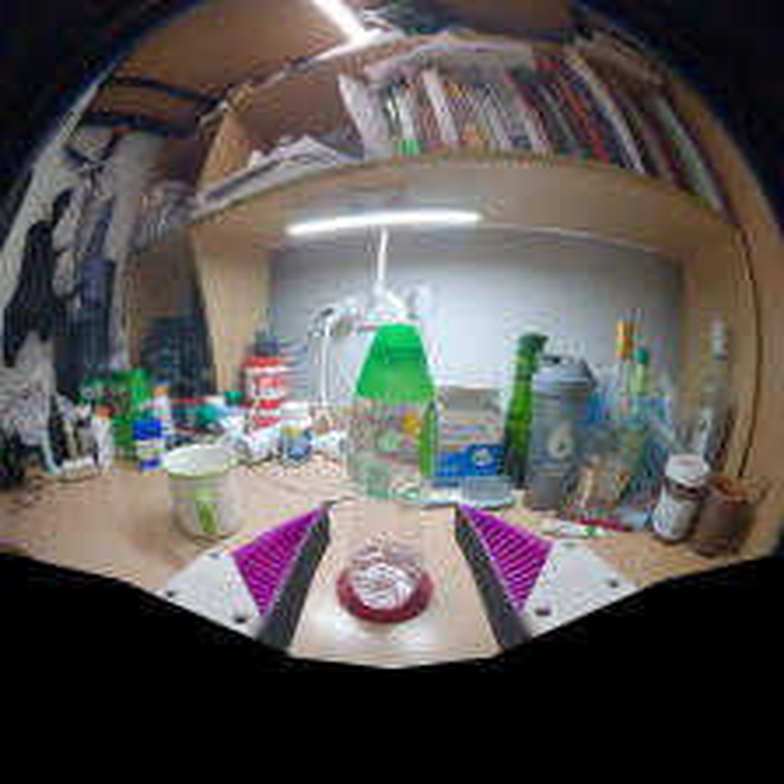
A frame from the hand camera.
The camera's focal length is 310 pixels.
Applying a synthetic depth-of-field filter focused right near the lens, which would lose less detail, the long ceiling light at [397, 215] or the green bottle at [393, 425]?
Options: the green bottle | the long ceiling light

the green bottle

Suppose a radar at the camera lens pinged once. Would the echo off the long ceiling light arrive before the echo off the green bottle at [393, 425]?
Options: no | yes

no

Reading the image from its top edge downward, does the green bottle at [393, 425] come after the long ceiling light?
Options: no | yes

yes

